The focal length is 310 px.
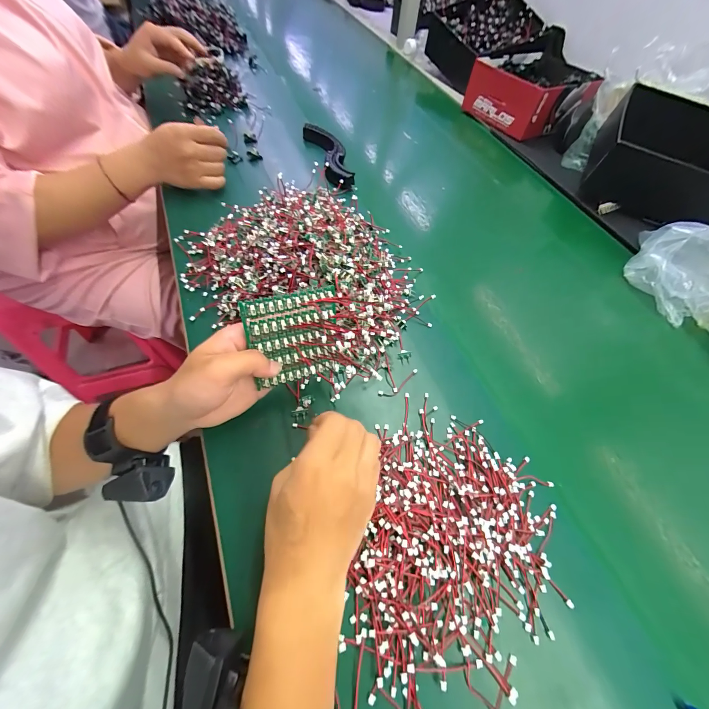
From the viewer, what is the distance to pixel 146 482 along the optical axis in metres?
0.276

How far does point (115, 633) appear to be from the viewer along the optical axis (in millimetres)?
279

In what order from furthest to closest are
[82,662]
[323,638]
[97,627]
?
[97,627], [82,662], [323,638]

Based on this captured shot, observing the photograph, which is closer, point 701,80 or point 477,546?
point 477,546

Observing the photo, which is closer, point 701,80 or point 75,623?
point 75,623

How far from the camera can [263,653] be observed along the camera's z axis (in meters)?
0.183

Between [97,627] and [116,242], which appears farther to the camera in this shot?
[116,242]

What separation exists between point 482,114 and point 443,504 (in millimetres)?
865

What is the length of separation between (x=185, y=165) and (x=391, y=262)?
13.23 inches

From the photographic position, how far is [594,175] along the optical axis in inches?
21.33

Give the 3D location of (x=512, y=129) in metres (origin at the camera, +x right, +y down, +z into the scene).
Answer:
(0.354, -0.503, 0.696)

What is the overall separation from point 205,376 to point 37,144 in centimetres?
52.5

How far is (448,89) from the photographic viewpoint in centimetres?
82.9

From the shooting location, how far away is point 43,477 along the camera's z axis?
0.960ft

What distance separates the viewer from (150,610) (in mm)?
328

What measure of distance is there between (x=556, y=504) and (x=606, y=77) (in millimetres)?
826

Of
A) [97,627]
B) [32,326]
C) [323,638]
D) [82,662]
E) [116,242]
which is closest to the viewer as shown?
[323,638]

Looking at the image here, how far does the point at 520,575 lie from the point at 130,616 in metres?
0.357

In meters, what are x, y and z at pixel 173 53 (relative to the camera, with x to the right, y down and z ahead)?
(-0.324, -0.539, 0.555)

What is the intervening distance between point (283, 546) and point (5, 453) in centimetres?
25.2

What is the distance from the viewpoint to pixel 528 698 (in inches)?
8.81

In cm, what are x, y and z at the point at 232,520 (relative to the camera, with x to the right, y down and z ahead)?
(-10.5, 14.3, 26.7)

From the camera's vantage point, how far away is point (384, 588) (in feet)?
0.806
